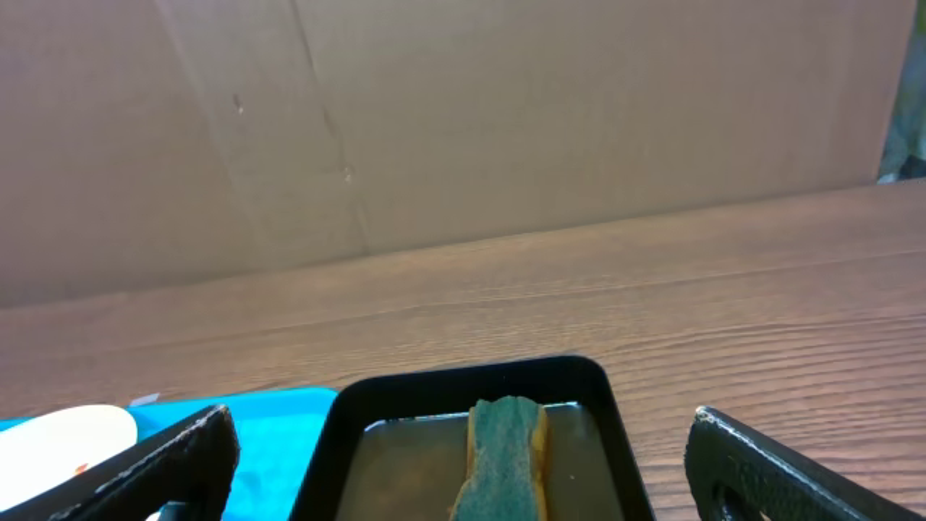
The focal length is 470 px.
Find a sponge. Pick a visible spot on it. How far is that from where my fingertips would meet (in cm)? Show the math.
Where the fingertips would meet: pixel (458, 431), depth ≈ 9.5 cm
Sponge: pixel (499, 497), depth ≈ 25.2 cm
Forward = object depth - fingertip depth = 25.2 - 9.5 = 15.7 cm
Right of the fingertips ≈ 2.2 cm
Down from the fingertips ≈ 9.4 cm
Straight-line distance = sqrt(forward^2 + right^2 + down^2) = sqrt(15.7^2 + 2.2^2 + 9.4^2) = 18.4 cm
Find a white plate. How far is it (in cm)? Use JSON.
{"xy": [73, 439], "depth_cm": 39.5}
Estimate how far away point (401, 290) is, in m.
0.547
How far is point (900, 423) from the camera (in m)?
0.282
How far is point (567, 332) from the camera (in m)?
0.421
